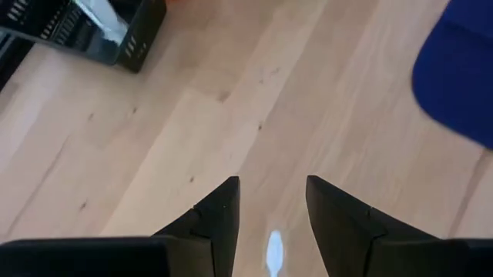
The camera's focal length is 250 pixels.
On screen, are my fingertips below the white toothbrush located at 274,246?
Nope
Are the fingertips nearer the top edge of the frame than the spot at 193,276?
Yep
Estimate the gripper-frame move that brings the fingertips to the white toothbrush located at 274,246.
13 mm right; 111 mm down; 82 mm forward
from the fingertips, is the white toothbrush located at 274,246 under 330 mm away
Yep
